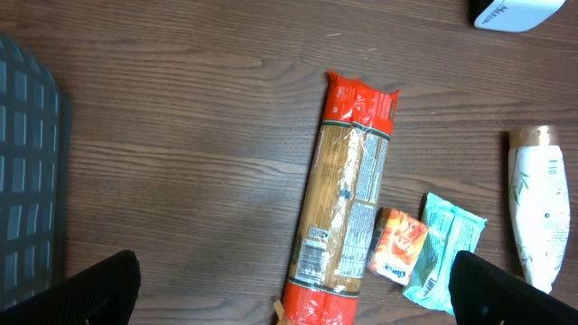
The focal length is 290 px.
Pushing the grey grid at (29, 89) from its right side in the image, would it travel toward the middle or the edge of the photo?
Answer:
the edge
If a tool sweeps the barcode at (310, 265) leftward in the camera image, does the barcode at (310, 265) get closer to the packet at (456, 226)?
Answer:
no
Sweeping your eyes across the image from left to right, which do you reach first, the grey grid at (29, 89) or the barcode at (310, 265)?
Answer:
the grey grid
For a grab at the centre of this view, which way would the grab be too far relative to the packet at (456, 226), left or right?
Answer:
left
